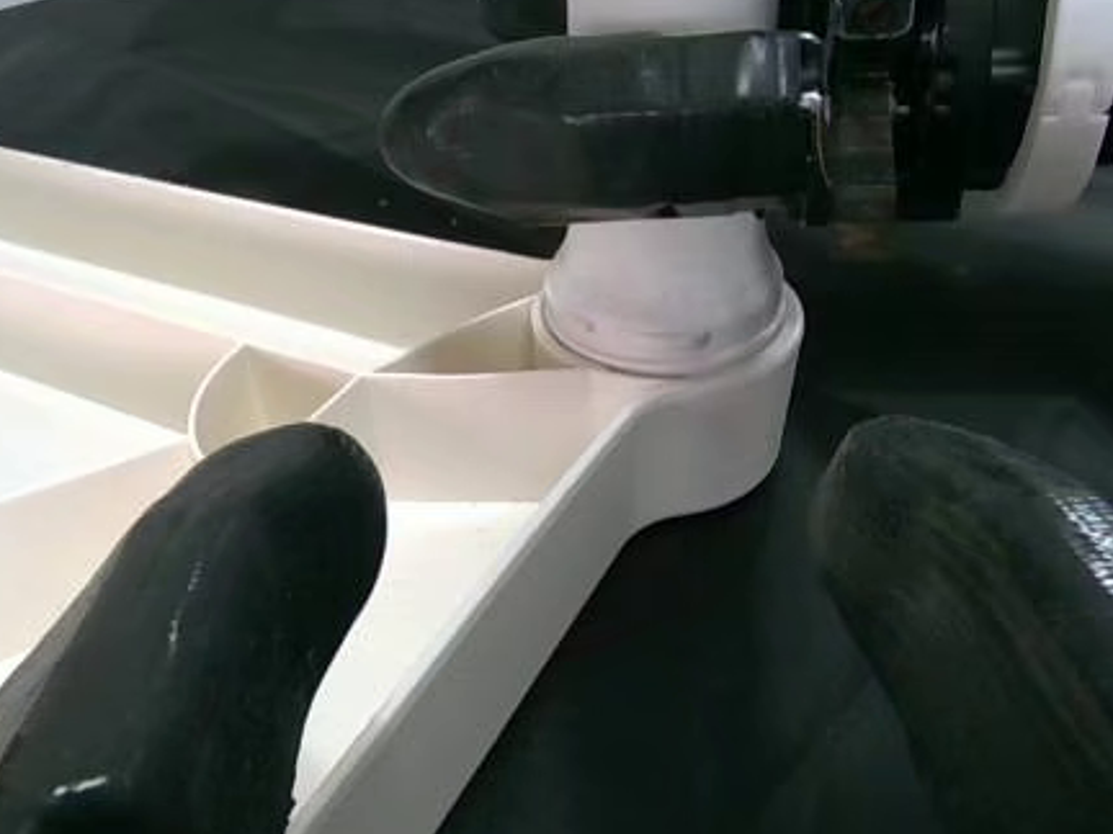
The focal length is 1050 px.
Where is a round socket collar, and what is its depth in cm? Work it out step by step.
Pixel: (663, 348)
Edges: (541, 306), (785, 290)
Span in the image = sqrt((785 - 541)**2 + (306 - 290)**2) = 245 px
True span ~ 4.9 cm
Distance = focal length * true span / span in the image = 1050 * 4.9 / 245 = 21.0 cm
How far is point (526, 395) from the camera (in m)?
0.207
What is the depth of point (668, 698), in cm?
18.9
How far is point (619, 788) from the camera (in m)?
0.176
